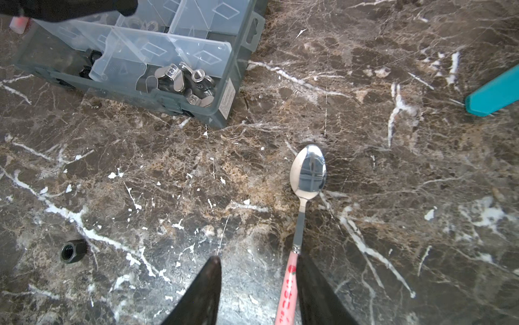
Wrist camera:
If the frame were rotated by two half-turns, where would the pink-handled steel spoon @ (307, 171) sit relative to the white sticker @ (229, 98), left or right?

Right

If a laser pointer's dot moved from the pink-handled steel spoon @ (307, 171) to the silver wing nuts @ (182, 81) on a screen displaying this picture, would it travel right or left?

Left

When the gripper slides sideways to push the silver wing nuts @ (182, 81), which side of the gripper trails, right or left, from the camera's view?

Right

